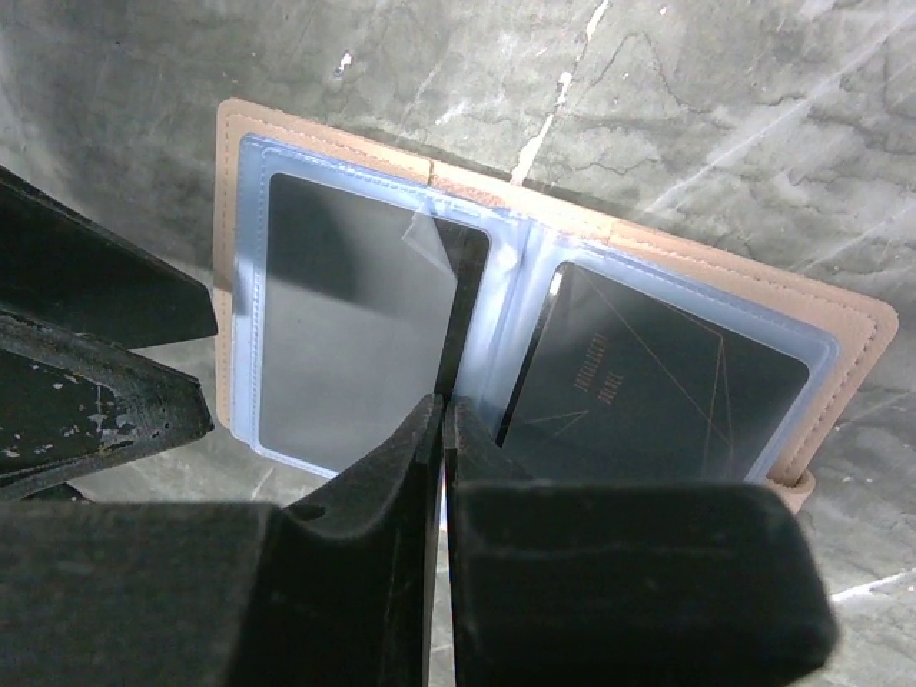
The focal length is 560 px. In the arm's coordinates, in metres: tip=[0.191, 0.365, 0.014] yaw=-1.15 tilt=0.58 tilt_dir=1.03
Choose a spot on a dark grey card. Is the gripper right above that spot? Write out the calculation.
Dark grey card: at (358, 329)
Spot straight below the gripper: (463, 395)
Error right in the picture ≈ -0.024 m
Error up in the picture ≈ 0.020 m
Picture right, in the arm's axes = (cos(yaw), sin(yaw)) = (cos(-1.15), sin(-1.15)) = (0.408, -0.913)
Picture up, in the arm's axes = (-sin(yaw), cos(yaw)) = (0.913, 0.408)
Move = error right × picture right + error up × picture up = -0.024 × (0.408, -0.913) + 0.020 × (0.913, 0.408) = (0.008, 0.030) m
Target = tip + move = (0.191, 0.365) + (0.008, 0.030) = (0.199, 0.395) m
Distance to move = √(0.008² + 0.030²) = 0.031 m
Lined up (within 0.02 m)? 0.031 ≥ 0.02, so no
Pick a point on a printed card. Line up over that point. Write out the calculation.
Printed card: at (646, 387)
Spot straight below the gripper: (463, 395)
Error right in the picture ≈ 0.047 m
Error up in the picture ≈ 0.017 m
Picture right, in the arm's axes = (cos(yaw), sin(yaw)) = (cos(-1.15), sin(-1.15)) = (0.408, -0.913)
Picture up, in the arm's axes = (-sin(yaw), cos(yaw)) = (0.913, 0.408)
Move = error right × picture right + error up × picture up = 0.047 × (0.408, -0.913) + 0.017 × (0.913, 0.408) = (0.035, -0.036) m
Target = tip + move = (0.191, 0.365) + (0.035, -0.036) = (0.226, 0.329) m
Distance to move = √(0.035² + (-0.036)²) = 0.050 m
Lined up already (within 0.02 m)? 0.050 ≥ 0.02, so no
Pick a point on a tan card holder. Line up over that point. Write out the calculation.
Tan card holder: at (845, 322)
Spot straight below the gripper: (463, 395)
Error right in the picture ≈ 0.083 m
Error up in the picture ≈ 0.034 m
Picture right, in the arm's axes = (cos(yaw), sin(yaw)) = (cos(-1.15), sin(-1.15)) = (0.408, -0.913)
Picture up, in the arm's axes = (-sin(yaw), cos(yaw)) = (0.913, 0.408)
Move = error right × picture right + error up × picture up = 0.083 × (0.408, -0.913) + 0.034 × (0.913, 0.408) = (0.065, -0.062) m
Target = tip + move = (0.191, 0.365) + (0.065, -0.062) = (0.256, 0.303) m
Distance to move = √(0.065² + (-0.062)²) = 0.090 m
Lined up already (within 0.02 m)? 0.090 ≥ 0.02, so no
